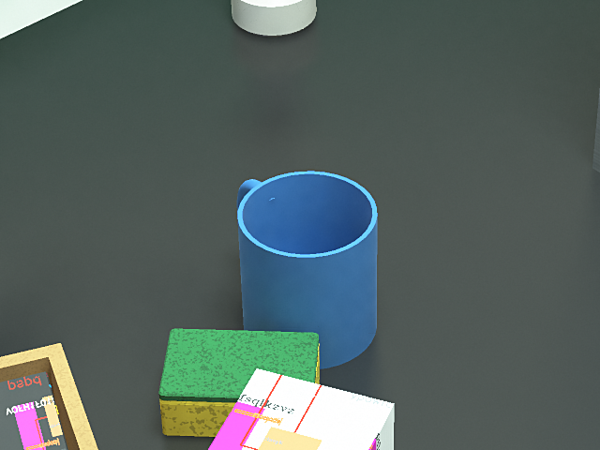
Depth ordering question: the spot at (300,14) in front of the spot at (66,366) relative to the camera? (yes/no)
No
How far away does the spot at (465,223) sit from the point where this was shot?
Approximately 51.9 in
How far from the camera would you say the sponge @ (224,371) is?
Approximately 45.3 in
Guess how far the mug @ (309,281) is from the lens.
Approximately 45.6 in
Depth reading at the spot at (205,365)?
Approximately 45.5 in
What depth would a depth sensor at the camera report for the spot at (52,412)?
Approximately 37.3 in
Taking depth into account, what's the distance between the mug @ (309,281) and the sponge @ (224,371)?
Approximately 3.0 in
distance from the spot at (465,223) to the spot at (57,108)?
Approximately 13.4 in
